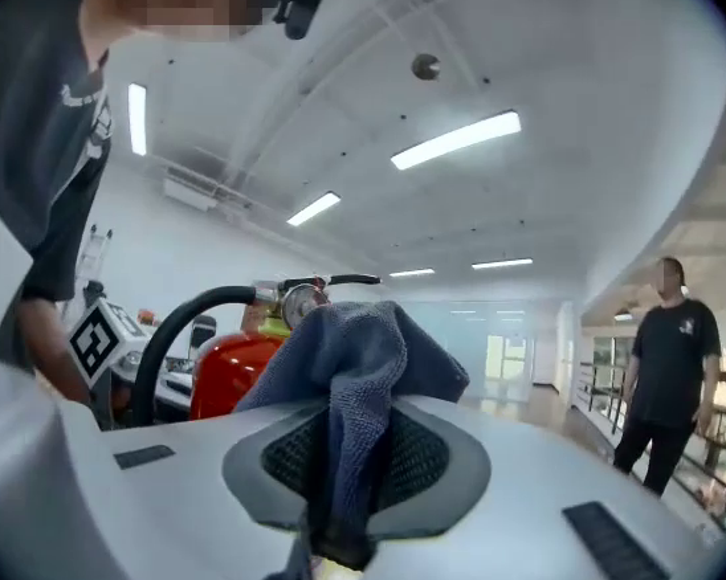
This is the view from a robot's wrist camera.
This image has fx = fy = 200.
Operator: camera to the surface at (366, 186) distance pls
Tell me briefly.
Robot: Somewhere near 3.40 m.
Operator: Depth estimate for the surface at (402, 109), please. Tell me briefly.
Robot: Maybe 1.92 m.
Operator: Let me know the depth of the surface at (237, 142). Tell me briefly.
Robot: Maybe 2.25 m.
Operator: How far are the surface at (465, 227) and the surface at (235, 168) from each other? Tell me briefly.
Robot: My estimate is 4.70 m.
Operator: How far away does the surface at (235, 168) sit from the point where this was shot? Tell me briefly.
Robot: Maybe 2.72 m.
